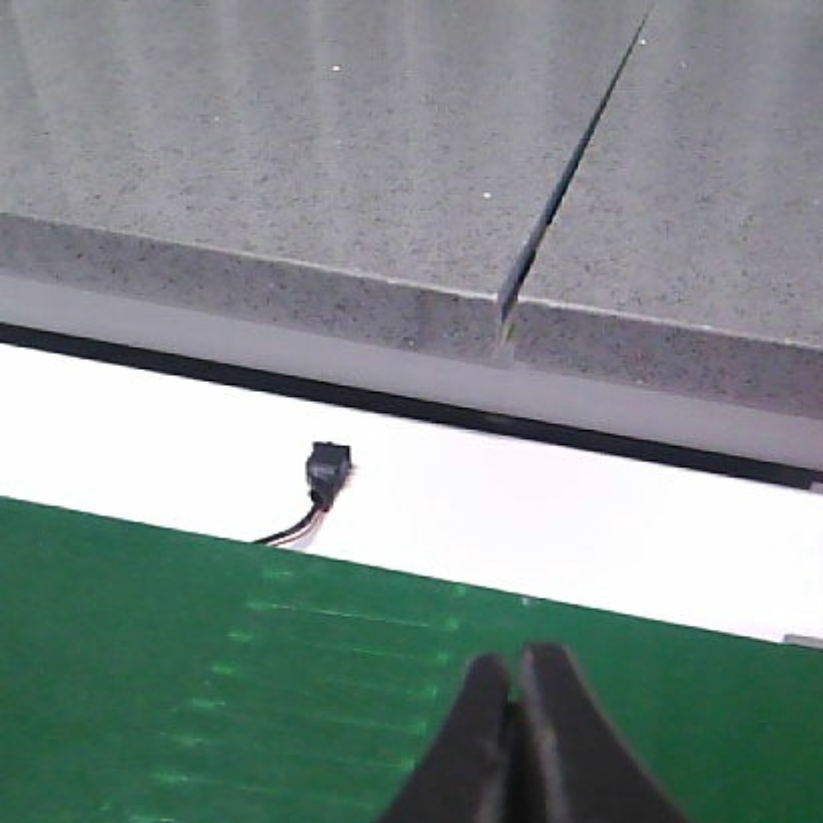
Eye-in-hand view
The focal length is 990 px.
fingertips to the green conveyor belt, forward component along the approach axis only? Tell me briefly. Around 17.9 centimeters to go.
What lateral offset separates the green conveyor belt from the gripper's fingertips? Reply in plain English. 12.4 centimeters left to line up with the green conveyor belt.
